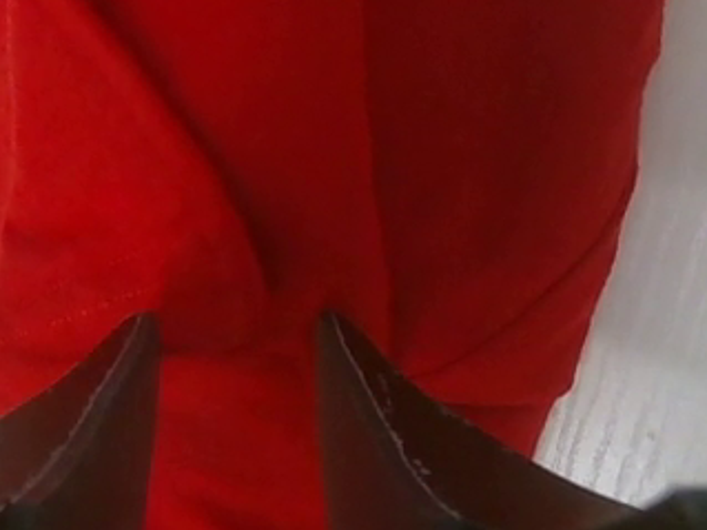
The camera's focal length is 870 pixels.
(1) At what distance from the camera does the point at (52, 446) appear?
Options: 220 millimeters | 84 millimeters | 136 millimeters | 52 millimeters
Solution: 84 millimeters
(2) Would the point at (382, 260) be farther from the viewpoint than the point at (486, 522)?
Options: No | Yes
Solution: Yes
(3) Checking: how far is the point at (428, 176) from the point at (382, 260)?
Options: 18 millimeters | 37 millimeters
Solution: 18 millimeters
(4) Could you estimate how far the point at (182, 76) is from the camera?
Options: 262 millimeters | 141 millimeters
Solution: 141 millimeters
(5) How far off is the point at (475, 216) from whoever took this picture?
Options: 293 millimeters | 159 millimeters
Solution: 159 millimeters
